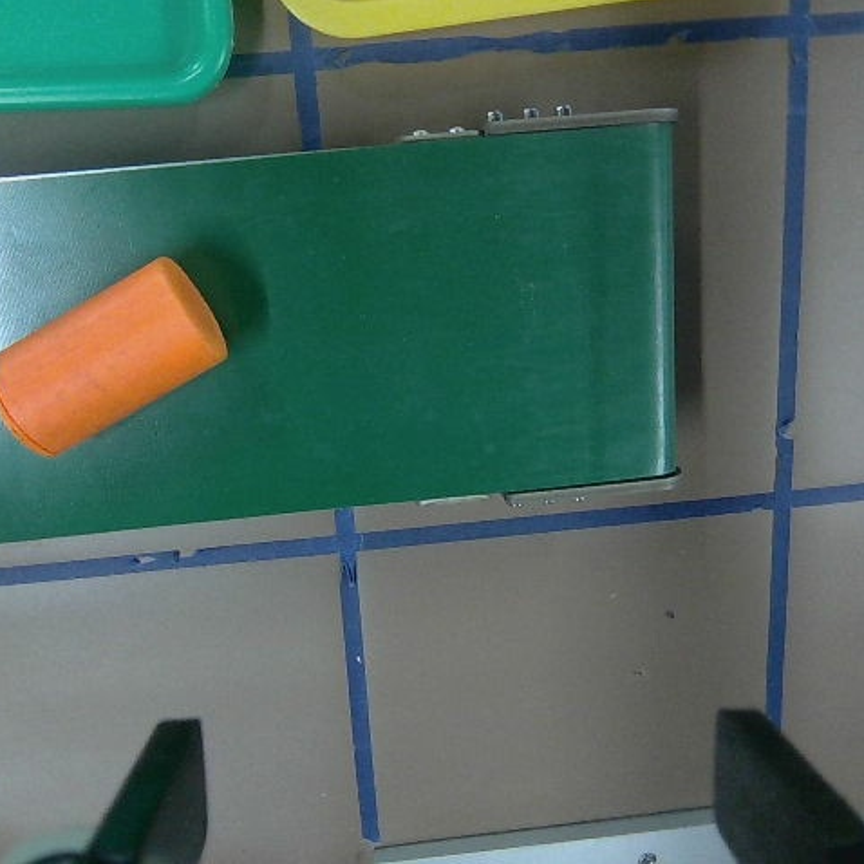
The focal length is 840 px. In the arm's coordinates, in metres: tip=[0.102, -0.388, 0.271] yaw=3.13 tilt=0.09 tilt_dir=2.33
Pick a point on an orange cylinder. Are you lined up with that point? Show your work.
Orange cylinder: pixel (141, 338)
Going straight down, the gripper lands at: (391, 480)
Error right in the image ≈ -0.096 m
Error up in the image ≈ 0.066 m
Image right, in the arm's axes = (cos(yaw), sin(yaw)) = (cos(3.13), sin(3.13)) = (-1.000, 0.012)
Image up, in the arm's axes = (-sin(yaw), cos(yaw)) = (-0.012, -1.000)
Move = error right × image right + error up × image up = -0.096 × (-1.000, 0.012) + 0.066 × (-0.012, -1.000) = (0.095, -0.067) m
New position = tip + move = (0.102, -0.388) + (0.095, -0.067) = (0.197, -0.455) m
Distance to move = √(0.095² + (-0.067)²) = 0.116 m
Lined up (within 0.02 m)? 0.116 ≥ 0.02, so no
